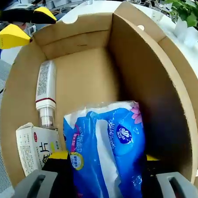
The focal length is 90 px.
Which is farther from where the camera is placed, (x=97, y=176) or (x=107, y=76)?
(x=107, y=76)

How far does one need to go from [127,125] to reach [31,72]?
157 mm

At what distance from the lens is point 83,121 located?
0.083 m

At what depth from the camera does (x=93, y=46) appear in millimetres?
181

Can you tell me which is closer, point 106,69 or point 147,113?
point 147,113

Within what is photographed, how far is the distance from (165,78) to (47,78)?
153 mm

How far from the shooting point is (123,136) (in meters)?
0.073

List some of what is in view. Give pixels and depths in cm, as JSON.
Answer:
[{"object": "blue tissue pack", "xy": [105, 158], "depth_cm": 6.6}, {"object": "small carton", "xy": [38, 150], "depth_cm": 6.5}, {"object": "tube", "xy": [45, 95], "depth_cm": 11.8}]

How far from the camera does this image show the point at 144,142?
0.247 feet

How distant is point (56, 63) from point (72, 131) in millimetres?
158

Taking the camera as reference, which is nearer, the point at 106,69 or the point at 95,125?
the point at 95,125

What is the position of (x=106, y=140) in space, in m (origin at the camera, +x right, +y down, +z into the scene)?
(0.006, 0.035, 0.073)

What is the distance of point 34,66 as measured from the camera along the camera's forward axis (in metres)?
0.126

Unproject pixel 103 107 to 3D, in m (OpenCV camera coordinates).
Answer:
(0.004, 0.009, 0.090)

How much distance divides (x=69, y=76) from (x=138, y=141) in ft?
0.493

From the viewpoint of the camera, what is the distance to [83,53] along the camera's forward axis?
0.603 ft

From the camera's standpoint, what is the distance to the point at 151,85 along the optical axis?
3.12 inches

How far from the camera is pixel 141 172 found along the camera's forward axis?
6.2 centimetres
